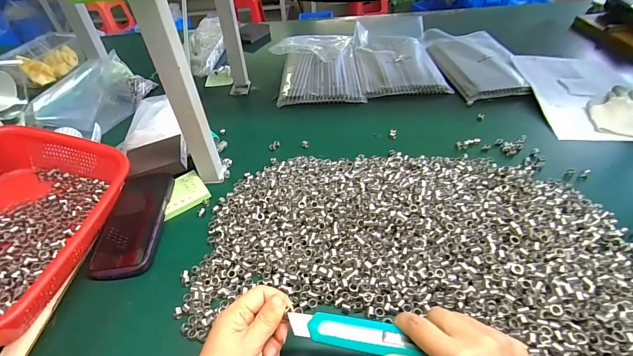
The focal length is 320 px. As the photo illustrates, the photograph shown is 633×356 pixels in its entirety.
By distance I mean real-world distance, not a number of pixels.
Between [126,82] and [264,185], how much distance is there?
1.635 ft

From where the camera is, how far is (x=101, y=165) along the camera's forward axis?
556 millimetres

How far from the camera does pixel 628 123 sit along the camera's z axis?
57.2 cm

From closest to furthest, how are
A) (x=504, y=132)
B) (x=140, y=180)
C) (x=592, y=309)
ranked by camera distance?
1. (x=592, y=309)
2. (x=140, y=180)
3. (x=504, y=132)

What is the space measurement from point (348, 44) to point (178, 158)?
0.577 meters

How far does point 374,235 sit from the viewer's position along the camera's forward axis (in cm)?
38.7

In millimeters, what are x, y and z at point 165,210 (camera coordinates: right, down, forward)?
(-220, 48, 466)

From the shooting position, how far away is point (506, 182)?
464 millimetres

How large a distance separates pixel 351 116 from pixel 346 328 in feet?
1.521

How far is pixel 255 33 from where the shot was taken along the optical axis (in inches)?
40.99

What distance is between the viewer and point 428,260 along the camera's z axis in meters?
0.371

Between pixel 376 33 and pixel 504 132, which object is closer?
pixel 504 132

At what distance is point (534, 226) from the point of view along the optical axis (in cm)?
39.2

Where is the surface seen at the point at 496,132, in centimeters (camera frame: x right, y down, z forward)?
(31.7, -8.0, 58.3)

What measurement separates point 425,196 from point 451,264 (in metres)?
0.094

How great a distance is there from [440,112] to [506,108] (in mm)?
133

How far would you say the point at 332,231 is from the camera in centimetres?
40.9

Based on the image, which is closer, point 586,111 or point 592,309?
point 592,309

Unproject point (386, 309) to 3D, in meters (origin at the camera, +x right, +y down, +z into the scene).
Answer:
(0.073, 0.139, 0.340)

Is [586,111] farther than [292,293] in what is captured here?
Yes

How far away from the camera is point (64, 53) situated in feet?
3.165

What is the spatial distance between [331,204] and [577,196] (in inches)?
12.95

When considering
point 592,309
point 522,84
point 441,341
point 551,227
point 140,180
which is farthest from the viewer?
point 522,84
